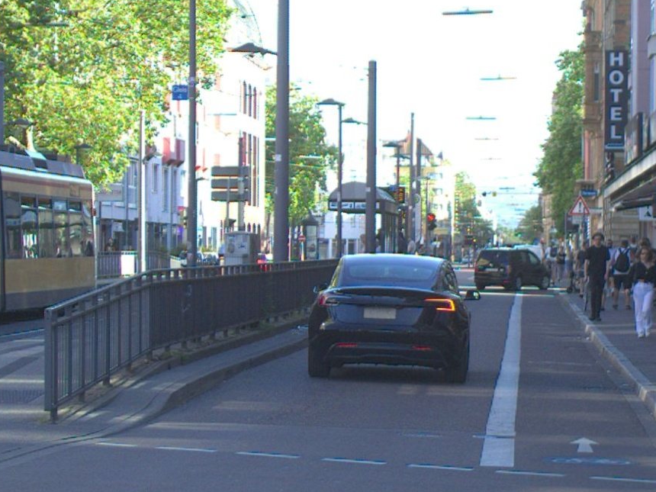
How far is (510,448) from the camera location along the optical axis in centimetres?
2085

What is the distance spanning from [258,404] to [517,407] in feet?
8.48

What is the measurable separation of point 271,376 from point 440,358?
1.90 meters

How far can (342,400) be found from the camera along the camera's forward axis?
25813 mm

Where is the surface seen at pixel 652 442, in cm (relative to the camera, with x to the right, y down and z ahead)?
(272, 164, 2199)

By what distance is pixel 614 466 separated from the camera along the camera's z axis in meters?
19.4

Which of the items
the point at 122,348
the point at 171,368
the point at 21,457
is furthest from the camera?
the point at 171,368

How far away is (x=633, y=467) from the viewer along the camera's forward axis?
63.9 feet

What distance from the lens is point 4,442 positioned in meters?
19.7

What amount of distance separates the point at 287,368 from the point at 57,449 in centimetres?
1129

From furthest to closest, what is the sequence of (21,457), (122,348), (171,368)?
1. (171,368)
2. (122,348)
3. (21,457)

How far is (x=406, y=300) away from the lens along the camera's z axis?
95.0ft

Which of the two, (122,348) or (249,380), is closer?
(122,348)

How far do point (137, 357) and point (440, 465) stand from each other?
274 inches

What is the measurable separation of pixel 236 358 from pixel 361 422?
6.23 meters

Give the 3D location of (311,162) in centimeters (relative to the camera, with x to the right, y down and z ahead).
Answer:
(-29, -144, 4556)

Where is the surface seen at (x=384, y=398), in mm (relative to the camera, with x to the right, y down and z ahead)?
(567, 1531, 26389)

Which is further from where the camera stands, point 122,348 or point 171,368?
point 171,368

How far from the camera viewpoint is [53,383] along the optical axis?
2481cm

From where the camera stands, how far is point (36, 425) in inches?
836

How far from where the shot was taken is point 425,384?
28.4 m

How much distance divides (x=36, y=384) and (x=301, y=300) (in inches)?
688
